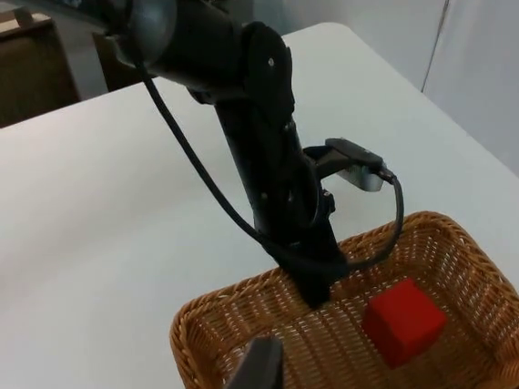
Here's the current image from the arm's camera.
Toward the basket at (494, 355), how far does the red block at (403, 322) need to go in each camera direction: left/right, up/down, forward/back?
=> 9.2 cm right, 3.7 cm down, 3.9 cm forward
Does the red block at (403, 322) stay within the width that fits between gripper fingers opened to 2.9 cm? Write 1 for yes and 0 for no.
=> 0
